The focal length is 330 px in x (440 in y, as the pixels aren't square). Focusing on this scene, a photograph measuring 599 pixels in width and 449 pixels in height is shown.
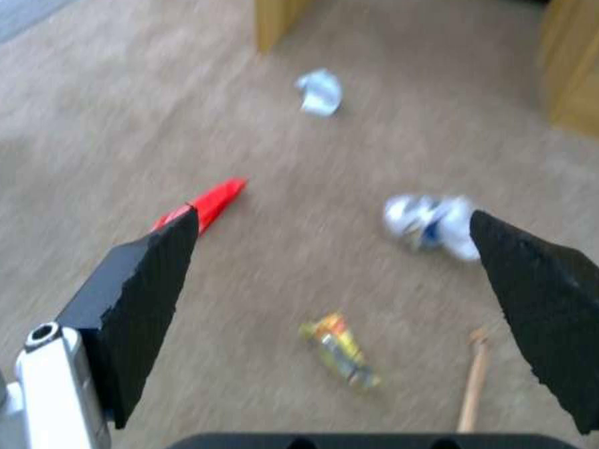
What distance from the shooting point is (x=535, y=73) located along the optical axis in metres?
0.75

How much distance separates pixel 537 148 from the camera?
62.2 cm

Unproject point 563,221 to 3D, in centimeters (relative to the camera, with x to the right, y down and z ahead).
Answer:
(45.2, -0.3, 53.7)

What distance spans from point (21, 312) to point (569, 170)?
0.93 metres

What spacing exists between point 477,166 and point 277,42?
0.51 meters

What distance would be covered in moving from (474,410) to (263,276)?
308mm

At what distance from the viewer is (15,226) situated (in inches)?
20.66

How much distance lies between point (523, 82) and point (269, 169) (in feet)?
2.03

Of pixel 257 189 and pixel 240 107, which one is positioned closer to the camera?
pixel 257 189

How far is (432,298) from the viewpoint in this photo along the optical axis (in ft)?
1.54

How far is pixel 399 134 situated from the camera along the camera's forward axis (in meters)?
0.64

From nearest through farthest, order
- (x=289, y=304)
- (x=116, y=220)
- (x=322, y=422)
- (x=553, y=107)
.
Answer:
(x=322, y=422) < (x=289, y=304) < (x=116, y=220) < (x=553, y=107)

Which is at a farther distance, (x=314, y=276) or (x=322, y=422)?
(x=314, y=276)

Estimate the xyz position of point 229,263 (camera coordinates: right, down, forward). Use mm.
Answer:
(-109, 45, 496)

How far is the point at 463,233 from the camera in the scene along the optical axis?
0.48 meters

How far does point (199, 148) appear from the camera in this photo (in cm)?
61.3

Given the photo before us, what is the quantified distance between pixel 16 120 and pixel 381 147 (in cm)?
72.6

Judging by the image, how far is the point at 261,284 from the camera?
1.574ft

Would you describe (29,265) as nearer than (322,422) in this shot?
No

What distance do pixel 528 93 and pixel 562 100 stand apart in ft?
0.24

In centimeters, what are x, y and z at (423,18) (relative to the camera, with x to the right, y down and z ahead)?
(33.9, -42.4, 86.6)

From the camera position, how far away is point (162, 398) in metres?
0.41

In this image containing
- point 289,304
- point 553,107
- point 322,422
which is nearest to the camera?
point 322,422
